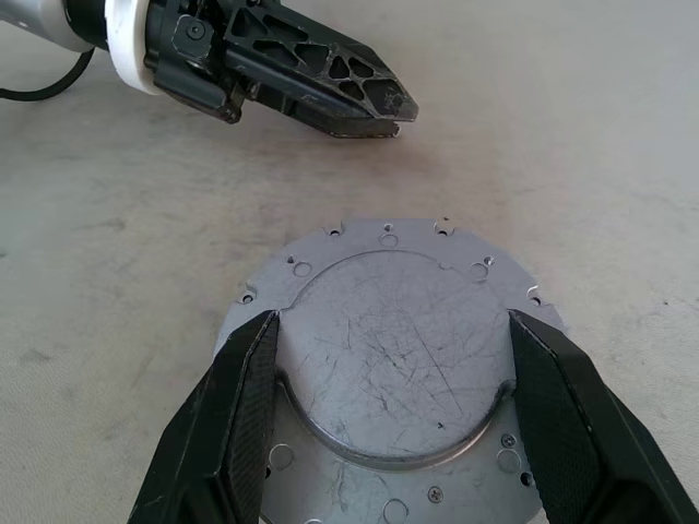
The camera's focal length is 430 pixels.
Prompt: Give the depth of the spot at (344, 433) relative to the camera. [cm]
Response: 8.8 cm

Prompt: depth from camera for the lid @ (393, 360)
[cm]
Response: 9.8 cm

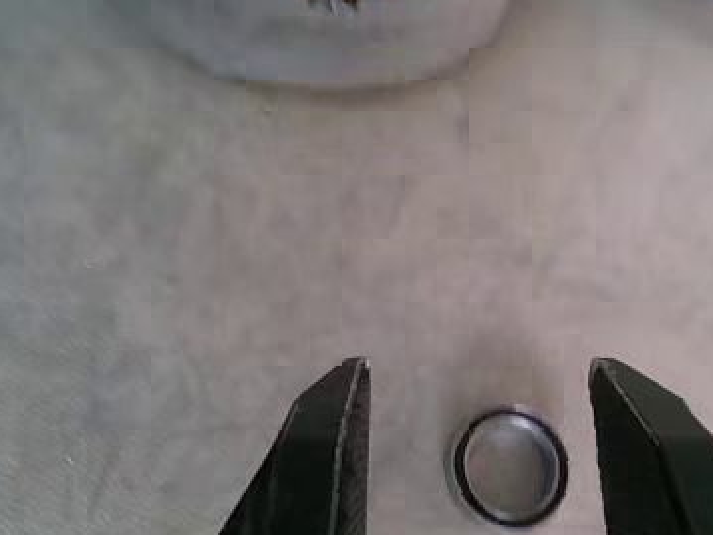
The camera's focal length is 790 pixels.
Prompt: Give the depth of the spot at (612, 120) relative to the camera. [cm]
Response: 15.7 cm

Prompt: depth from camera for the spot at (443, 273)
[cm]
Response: 13.5 cm

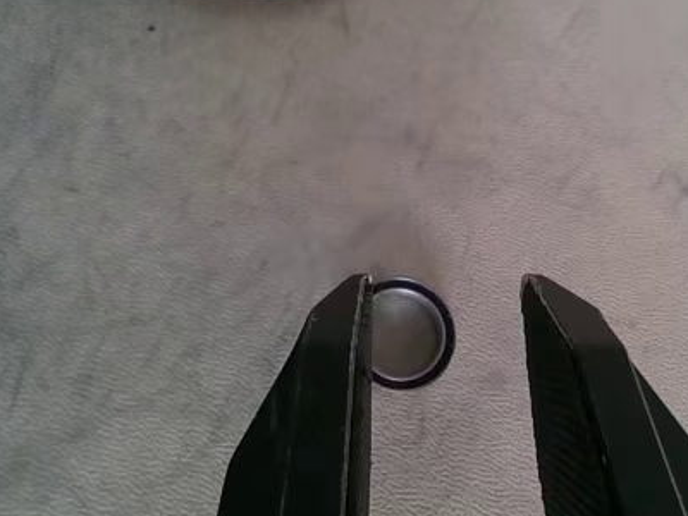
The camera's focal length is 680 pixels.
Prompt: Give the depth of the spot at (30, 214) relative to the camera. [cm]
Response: 10.8 cm

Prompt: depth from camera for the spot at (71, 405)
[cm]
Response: 10.4 cm

